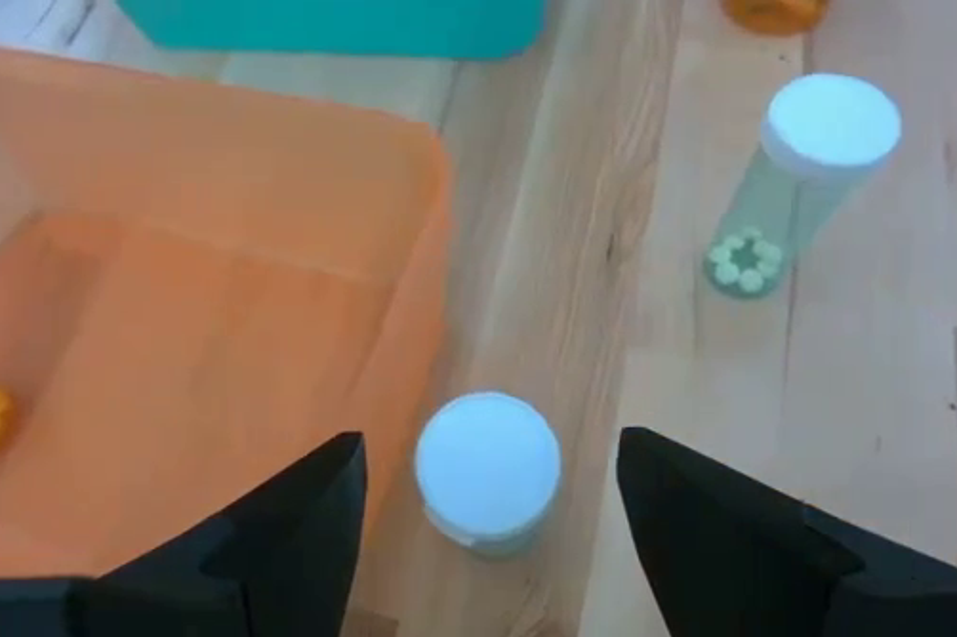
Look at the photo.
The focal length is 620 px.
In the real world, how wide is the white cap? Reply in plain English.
2.6 centimetres, roughly.
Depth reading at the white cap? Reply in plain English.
That's 11.0 centimetres.
